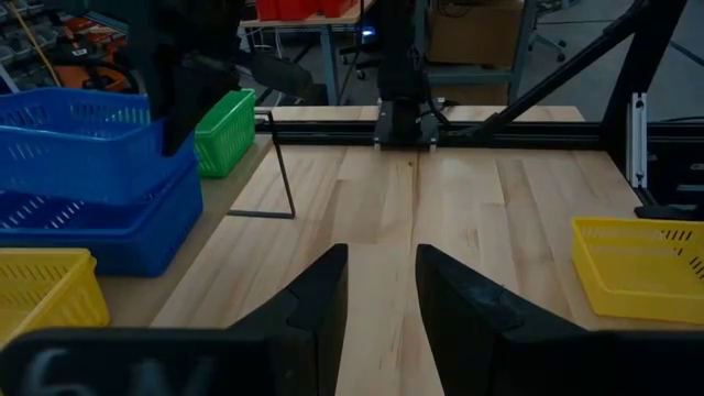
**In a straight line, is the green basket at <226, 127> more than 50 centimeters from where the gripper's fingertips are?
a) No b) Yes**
a

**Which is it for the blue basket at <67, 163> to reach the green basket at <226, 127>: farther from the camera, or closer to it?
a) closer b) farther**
b

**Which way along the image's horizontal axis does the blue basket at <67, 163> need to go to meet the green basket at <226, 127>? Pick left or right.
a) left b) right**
b

